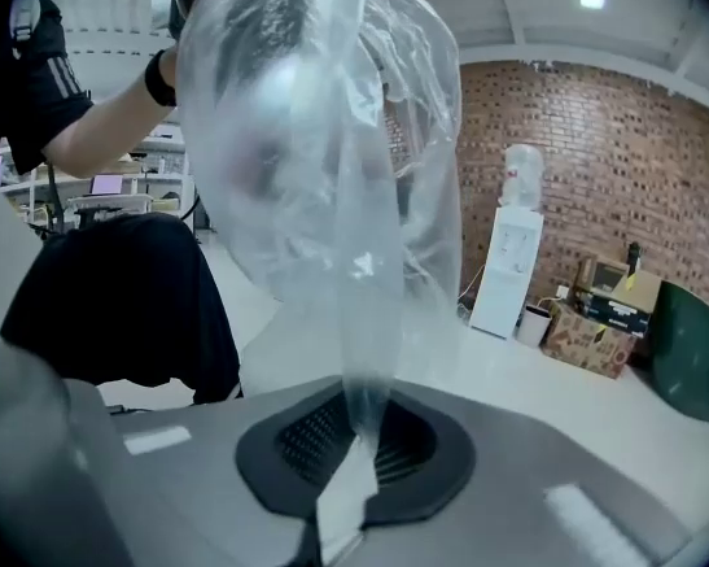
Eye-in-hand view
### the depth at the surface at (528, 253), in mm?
It's roughly 940 mm from the lens.

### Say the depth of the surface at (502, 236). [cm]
Approximately 103.7 cm.

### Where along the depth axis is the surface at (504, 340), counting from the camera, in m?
That's 1.080 m.

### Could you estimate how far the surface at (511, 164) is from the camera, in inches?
About 37.5 in from the camera.

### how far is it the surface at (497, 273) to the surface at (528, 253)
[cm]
Close to 23.3 cm.

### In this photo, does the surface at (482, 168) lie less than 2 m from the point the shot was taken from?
yes

